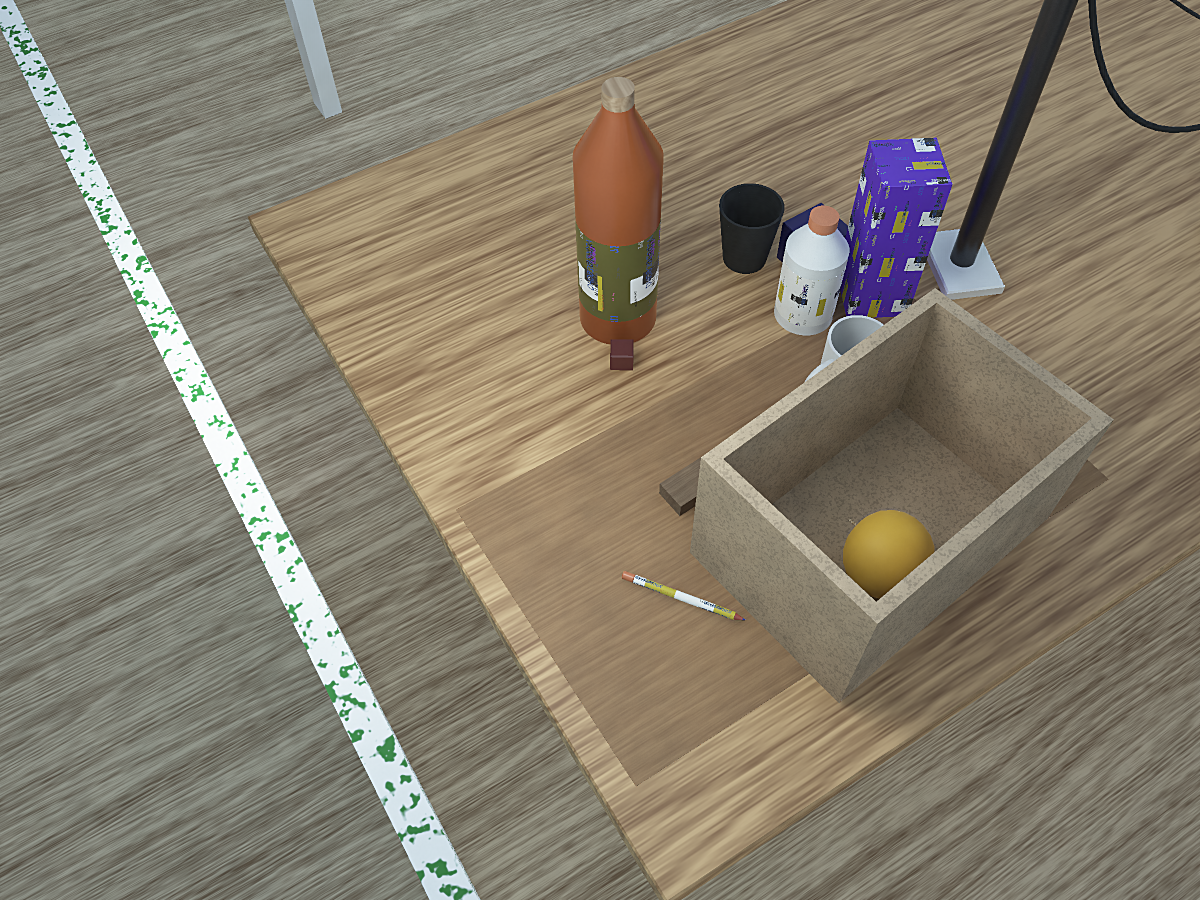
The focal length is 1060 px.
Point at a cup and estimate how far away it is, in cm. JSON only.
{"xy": [749, 211], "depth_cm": 123.9}
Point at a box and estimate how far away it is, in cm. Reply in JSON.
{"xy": [893, 224], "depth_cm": 108.5}
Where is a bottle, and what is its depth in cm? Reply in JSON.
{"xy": [812, 274], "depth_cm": 111.3}
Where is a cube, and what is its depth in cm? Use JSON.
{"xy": [621, 354], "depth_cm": 115.0}
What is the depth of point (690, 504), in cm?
106.0
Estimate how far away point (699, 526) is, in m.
0.985
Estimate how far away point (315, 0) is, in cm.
267.8
